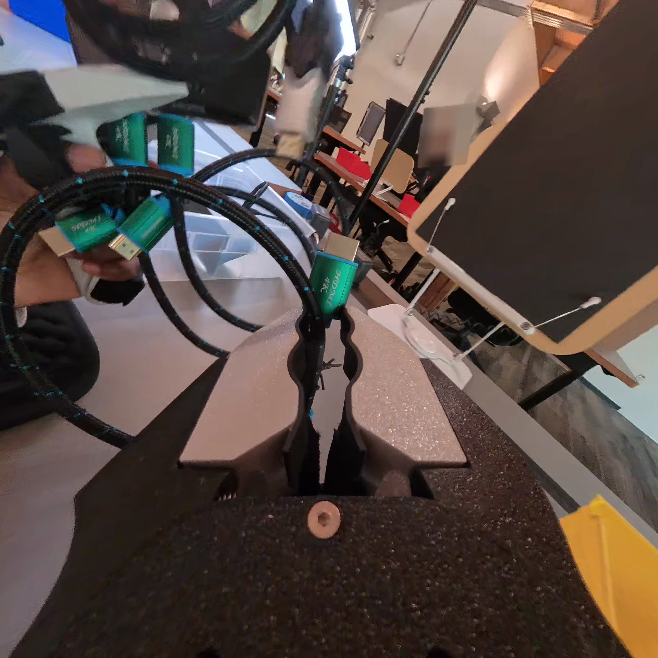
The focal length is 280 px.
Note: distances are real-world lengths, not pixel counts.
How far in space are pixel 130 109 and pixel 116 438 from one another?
0.164 metres

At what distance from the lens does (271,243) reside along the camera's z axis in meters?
0.103

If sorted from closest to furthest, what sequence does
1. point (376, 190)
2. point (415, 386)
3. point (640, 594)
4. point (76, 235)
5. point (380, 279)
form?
point (415, 386)
point (76, 235)
point (640, 594)
point (380, 279)
point (376, 190)

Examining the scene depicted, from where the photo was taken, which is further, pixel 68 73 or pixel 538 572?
pixel 68 73

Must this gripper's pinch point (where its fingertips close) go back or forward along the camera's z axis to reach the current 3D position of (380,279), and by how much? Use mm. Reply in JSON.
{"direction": "forward", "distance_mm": 587}

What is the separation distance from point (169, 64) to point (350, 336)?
0.155m

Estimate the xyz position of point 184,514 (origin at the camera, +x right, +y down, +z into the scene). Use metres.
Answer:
(-0.028, 0.036, 0.054)

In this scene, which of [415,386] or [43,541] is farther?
[43,541]

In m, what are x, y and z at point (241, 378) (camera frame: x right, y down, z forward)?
(-0.027, 0.015, 0.085)

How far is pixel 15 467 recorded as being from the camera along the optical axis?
17.0cm

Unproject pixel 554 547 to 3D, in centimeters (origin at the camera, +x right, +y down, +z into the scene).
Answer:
(4.1, 4.0, 5.1)

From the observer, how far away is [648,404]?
130.07 inches

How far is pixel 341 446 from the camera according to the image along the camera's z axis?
28.8 cm

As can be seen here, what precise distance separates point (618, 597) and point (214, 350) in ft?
1.497

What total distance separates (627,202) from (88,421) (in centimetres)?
60.7

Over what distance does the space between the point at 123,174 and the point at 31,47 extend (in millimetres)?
954

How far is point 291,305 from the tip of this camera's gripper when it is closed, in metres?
0.307

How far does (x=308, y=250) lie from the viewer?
0.307 m

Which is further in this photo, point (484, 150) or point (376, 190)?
point (376, 190)

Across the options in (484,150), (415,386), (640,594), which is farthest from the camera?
(484,150)

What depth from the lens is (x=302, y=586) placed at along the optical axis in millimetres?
42

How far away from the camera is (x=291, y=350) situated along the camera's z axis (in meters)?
0.097

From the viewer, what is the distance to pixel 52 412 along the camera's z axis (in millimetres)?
198

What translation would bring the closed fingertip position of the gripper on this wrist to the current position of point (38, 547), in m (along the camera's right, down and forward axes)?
(-0.159, 0.129, 0.008)

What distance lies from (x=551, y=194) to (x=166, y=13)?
0.496 m

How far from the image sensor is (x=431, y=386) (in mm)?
84

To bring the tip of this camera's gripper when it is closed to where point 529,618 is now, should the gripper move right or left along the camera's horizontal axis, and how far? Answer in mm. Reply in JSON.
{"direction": "right", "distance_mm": 31}
